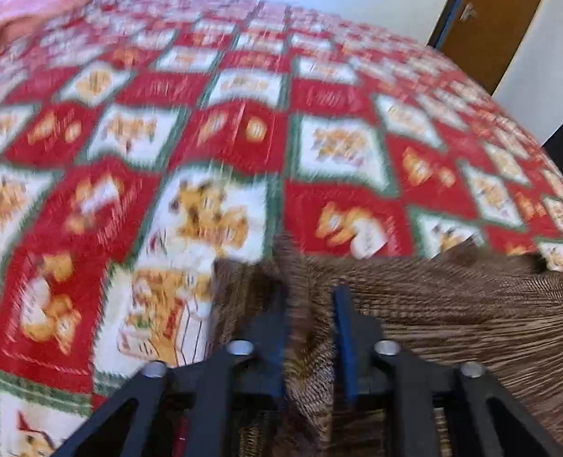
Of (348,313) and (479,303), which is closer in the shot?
(348,313)

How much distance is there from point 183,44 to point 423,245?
370mm

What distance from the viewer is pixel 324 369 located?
9.7cm

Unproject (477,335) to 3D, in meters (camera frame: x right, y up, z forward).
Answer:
(0.100, -0.058, 0.115)

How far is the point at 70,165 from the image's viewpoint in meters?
0.149

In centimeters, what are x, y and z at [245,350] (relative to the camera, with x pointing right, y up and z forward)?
(-1.1, -3.6, 7.8)

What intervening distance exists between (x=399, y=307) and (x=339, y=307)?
0.135ft

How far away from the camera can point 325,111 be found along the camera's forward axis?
232 mm

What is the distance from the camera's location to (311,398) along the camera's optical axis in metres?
0.089

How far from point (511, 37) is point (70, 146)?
2191 millimetres

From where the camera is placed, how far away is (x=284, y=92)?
0.245 metres

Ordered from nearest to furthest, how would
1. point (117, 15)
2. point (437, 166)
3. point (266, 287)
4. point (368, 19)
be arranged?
point (266, 287), point (437, 166), point (117, 15), point (368, 19)

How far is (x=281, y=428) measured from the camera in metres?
0.087

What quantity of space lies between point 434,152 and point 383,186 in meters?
0.099

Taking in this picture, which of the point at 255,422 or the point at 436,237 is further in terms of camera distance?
the point at 436,237

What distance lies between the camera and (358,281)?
13.0 cm

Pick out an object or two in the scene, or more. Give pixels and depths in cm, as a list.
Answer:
- brown ribbed knit garment [469, 318]: 11.9 cm

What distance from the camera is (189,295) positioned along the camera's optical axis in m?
0.117
